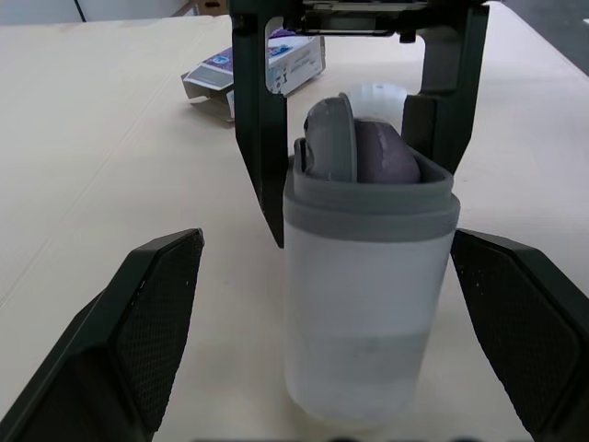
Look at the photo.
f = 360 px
depth from camera for the opened soap pack located at (300, 66)
(A) 34.0 centimeters
(B) 20.8 centimeters
Answer: (A)
depth from camera for point (434, 158)
(A) 16.8 centimeters
(B) 11.6 centimeters
Answer: (B)
depth from camera for the soap case located at (369, 304)
(A) 5.2 centimeters
(B) 3.0 centimeters
(C) 8.7 centimeters
Answer: (C)
depth from camera for point (478, 273)
(A) 8.5 centimeters
(B) 5.2 centimeters
(C) 14.1 centimeters
(D) 23.4 centimeters
Answer: (A)
depth from camera for point (173, 345)
(A) 7.9 centimeters
(B) 3.8 centimeters
(C) 34.9 centimeters
(D) 16.6 centimeters
Answer: (A)
depth from camera for point (308, 408)
(A) 10.6 centimeters
(B) 21.4 centimeters
Answer: (A)
